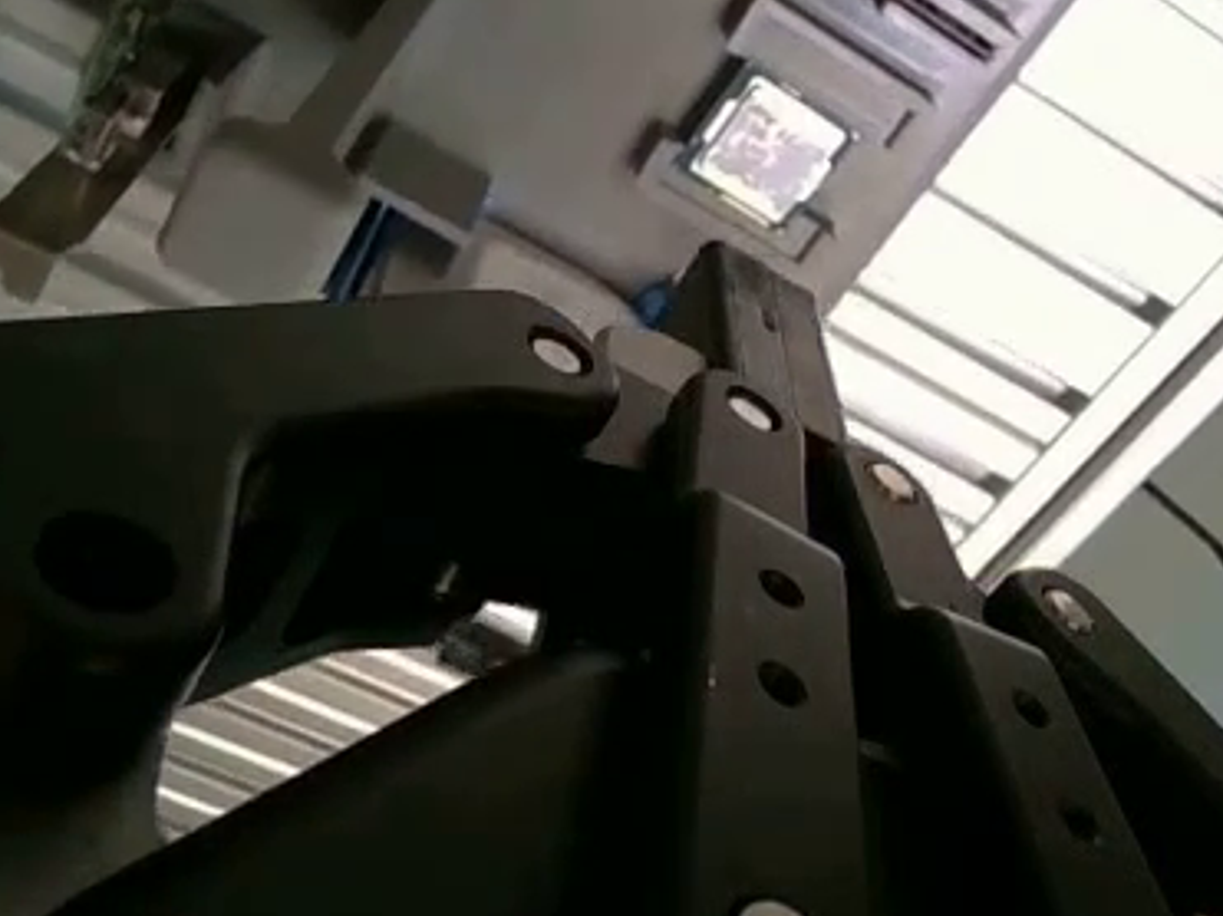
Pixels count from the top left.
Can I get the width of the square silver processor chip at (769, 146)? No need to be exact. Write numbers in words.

four centimetres

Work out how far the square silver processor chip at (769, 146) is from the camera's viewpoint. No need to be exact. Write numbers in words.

thirty-five centimetres

